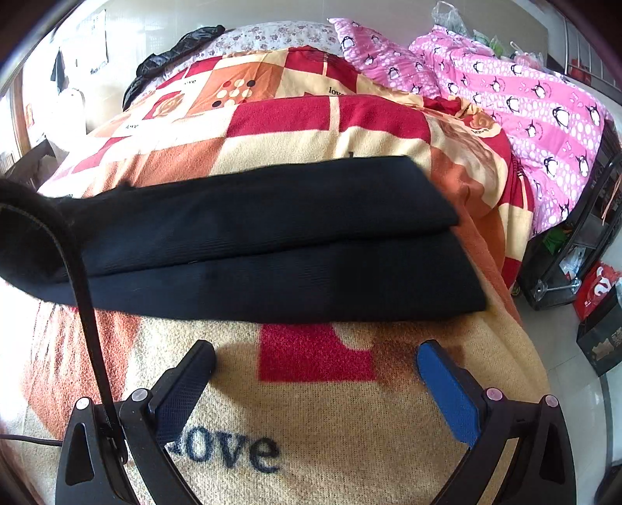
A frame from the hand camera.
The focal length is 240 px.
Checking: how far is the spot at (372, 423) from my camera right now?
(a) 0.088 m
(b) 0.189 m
(a)
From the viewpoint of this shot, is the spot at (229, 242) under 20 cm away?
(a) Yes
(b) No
(a)
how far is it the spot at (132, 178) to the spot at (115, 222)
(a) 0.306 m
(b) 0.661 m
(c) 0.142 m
(c)
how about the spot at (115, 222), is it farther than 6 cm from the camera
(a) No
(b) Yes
(b)
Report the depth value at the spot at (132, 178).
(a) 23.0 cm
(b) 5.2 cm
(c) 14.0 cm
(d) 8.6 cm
(a)
